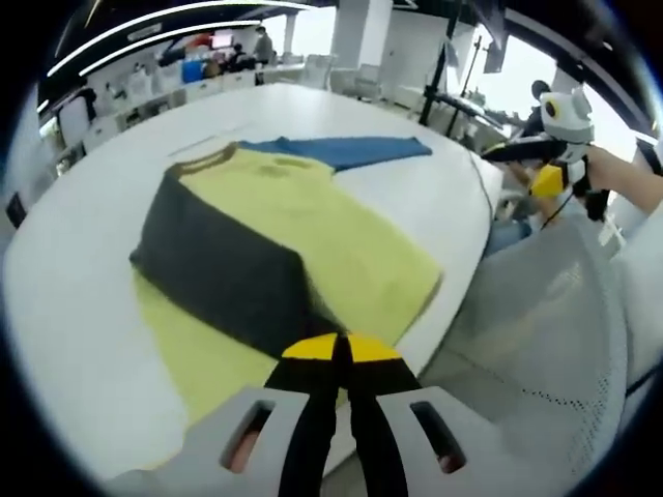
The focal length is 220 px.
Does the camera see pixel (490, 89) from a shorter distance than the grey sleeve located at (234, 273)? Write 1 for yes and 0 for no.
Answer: 0
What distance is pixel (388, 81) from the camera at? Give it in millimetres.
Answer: Looks like 3824 millimetres.
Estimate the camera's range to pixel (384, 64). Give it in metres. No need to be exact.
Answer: Looks like 3.61 metres.
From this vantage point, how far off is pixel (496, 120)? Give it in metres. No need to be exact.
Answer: Roughly 0.54 metres from the viewpoint.
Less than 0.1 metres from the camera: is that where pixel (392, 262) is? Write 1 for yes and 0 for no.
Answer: 0
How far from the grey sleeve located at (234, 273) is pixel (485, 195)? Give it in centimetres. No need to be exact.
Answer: Straight line: 48 centimetres.
